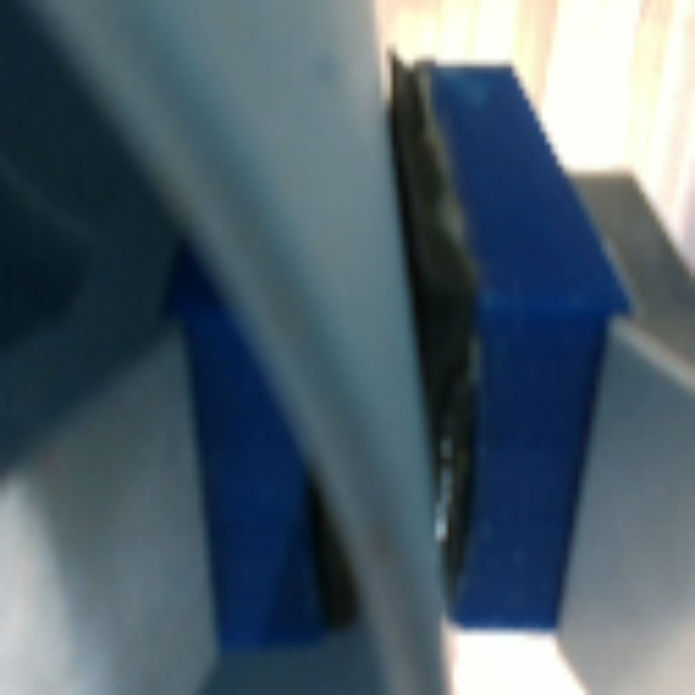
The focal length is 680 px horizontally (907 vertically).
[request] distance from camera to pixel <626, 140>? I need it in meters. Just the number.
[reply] 0.60
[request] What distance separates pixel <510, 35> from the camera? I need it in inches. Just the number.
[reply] 23
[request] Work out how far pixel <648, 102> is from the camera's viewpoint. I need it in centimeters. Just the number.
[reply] 60
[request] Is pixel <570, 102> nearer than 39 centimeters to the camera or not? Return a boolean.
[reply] false
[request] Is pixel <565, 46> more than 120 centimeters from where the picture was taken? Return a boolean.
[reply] false
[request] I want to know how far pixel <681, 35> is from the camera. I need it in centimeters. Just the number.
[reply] 59
